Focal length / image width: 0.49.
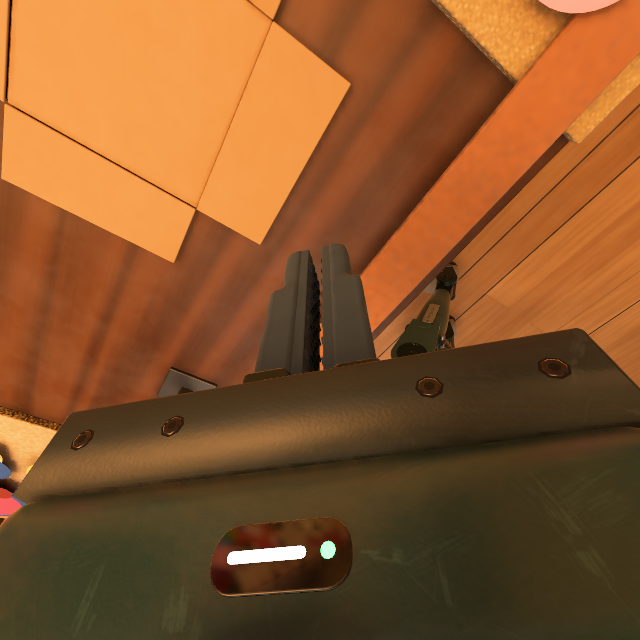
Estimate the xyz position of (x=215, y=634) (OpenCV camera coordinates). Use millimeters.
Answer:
(-12, 37, 39)

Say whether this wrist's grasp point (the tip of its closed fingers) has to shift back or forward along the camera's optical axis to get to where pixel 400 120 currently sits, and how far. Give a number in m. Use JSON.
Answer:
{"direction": "forward", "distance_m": 0.091}

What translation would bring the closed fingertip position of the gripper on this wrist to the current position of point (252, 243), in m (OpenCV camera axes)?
(-0.062, -0.045, 0.151)

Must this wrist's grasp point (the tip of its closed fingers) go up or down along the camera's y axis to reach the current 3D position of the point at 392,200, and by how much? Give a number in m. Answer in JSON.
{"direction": "up", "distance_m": 0.076}

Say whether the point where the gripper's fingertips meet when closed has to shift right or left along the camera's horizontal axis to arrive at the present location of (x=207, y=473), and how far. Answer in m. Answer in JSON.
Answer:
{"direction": "left", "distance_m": 0.020}

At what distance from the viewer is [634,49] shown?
0.20 m

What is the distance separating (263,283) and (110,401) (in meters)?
0.29

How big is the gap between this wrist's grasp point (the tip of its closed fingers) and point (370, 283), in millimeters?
162

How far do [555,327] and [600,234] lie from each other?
400mm

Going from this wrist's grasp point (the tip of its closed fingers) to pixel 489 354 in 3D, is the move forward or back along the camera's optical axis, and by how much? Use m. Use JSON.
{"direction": "back", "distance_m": 0.089}

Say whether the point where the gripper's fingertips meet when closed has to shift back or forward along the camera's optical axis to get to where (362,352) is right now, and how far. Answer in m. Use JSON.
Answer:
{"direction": "back", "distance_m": 0.064}

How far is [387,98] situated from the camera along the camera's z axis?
234 mm

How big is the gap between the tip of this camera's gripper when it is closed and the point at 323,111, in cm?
15.0

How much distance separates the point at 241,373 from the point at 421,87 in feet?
1.09

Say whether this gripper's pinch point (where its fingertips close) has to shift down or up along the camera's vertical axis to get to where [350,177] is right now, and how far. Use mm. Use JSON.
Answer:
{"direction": "up", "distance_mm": 91}

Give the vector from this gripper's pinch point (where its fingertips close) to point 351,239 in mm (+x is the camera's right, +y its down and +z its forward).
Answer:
(28, -48, 148)

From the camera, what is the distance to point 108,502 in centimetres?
5.6

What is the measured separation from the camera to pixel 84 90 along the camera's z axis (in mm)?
230

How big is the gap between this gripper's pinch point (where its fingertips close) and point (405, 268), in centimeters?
16.5

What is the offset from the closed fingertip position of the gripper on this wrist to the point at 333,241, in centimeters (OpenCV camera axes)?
(1.2, -4.7, 14.9)
